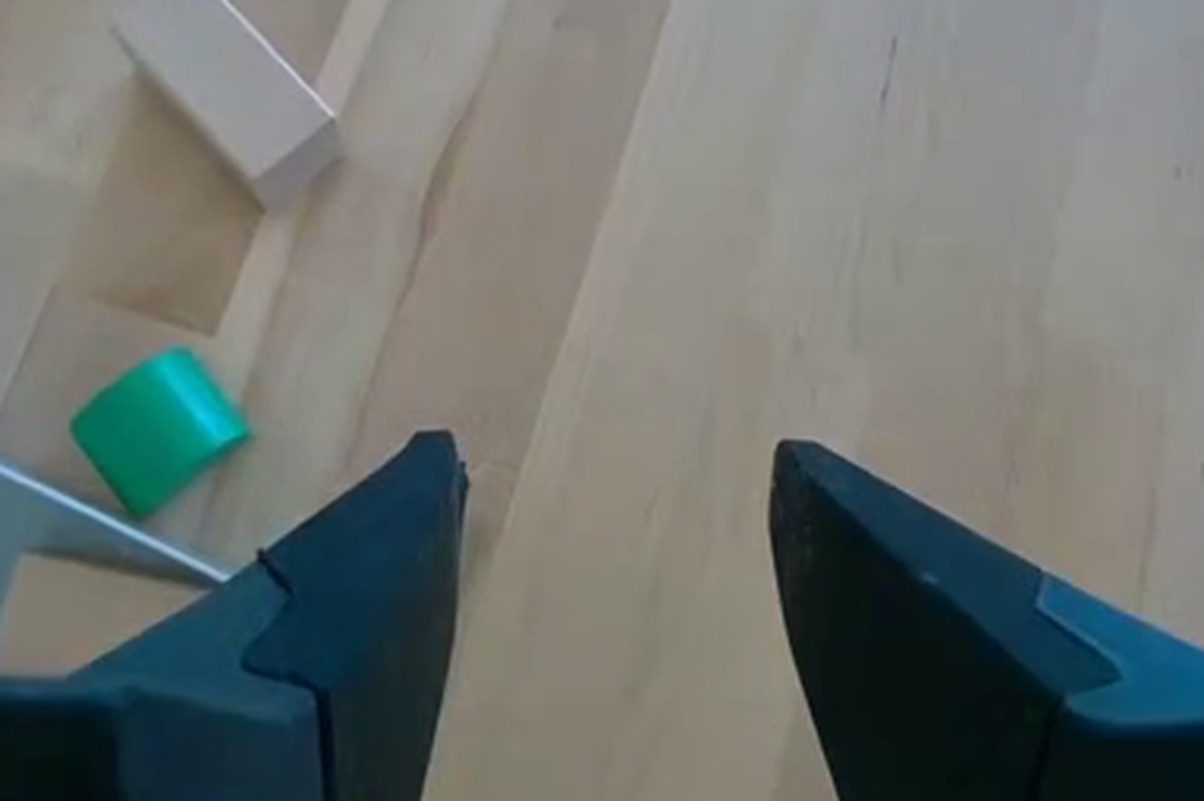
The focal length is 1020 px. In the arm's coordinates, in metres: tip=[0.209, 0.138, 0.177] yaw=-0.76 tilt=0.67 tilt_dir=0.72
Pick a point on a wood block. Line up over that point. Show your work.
Wood block: at (215, 64)
Spot straight below the gripper: (521, 584)
Offset right in the picture ≈ -0.088 m
Offset up in the picture ≈ 0.136 m
Picture right, in the arm's axes = (cos(yaw), sin(yaw)) = (cos(-0.76), sin(-0.76)) = (0.725, -0.689)
Picture up, in the arm's axes = (-sin(yaw), cos(yaw)) = (0.689, 0.725)
Move = offset right × picture right + offset up × picture up = -0.088 × (0.725, -0.689) + 0.136 × (0.689, 0.725) = (0.030, 0.159) m
Goal = tip + move = (0.209, 0.138) + (0.030, 0.159) = (0.239, 0.297) m
Distance to move = √(0.030² + 0.159²) = 0.162 m
Lined up to begin with (within 0.02 m)? 0.162 ≥ 0.02, so no
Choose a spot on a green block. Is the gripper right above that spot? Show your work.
Green block: at (158, 425)
Spot straight below the gripper: (521, 584)
Offset right in the picture ≈ -0.097 m
Offset up in the picture ≈ 0.039 m
Picture right, in the arm's axes = (cos(yaw), sin(yaw)) = (cos(-0.76), sin(-0.76)) = (0.725, -0.689)
Picture up, in the arm's axes = (-sin(yaw), cos(yaw)) = (0.689, 0.725)
Move = offset right × picture right + offset up × picture up = -0.097 × (0.725, -0.689) + 0.039 × (0.689, 0.725) = (-0.043, 0.095) m
Goal = tip + move = (0.209, 0.138) + (-0.043, 0.095) = (0.166, 0.233) m
Distance to move = √((-0.043)² + 0.095²) = 0.104 m
Lined up (within 0.02 m)? 0.104 ≥ 0.02, so no
